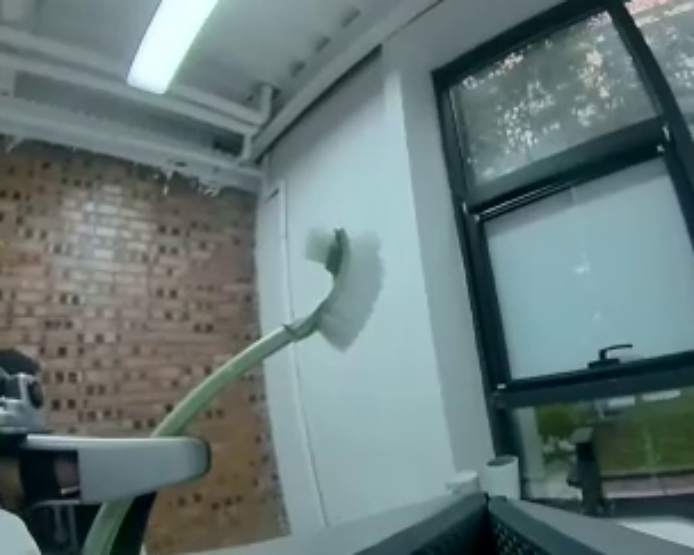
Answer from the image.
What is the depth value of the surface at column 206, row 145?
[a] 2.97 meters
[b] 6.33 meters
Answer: [a] 2.97 meters
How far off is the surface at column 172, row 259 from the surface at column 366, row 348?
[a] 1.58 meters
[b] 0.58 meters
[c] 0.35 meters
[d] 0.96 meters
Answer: [a] 1.58 meters
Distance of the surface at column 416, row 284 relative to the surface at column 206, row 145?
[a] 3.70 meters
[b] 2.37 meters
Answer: [b] 2.37 meters
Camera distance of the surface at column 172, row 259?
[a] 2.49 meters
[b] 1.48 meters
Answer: [a] 2.49 meters
